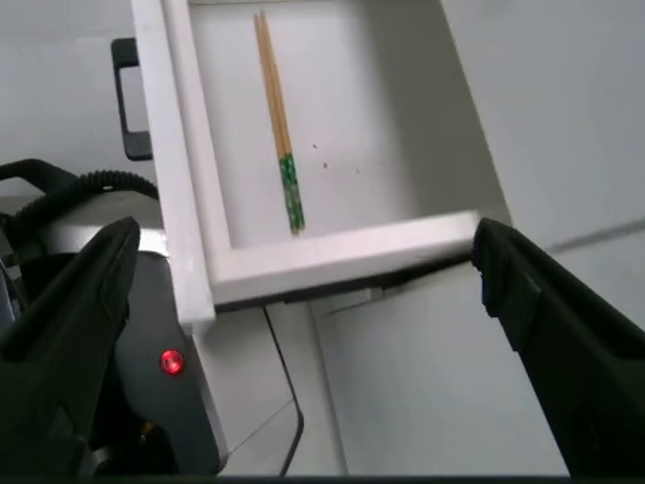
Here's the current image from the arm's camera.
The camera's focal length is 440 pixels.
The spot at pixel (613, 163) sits 20cm from the camera.
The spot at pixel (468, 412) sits 32cm from the camera.
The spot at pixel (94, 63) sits 81cm from the camera.
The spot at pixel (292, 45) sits 45cm from the camera.
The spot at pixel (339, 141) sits 44cm from the camera.
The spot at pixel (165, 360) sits 48cm from the camera.
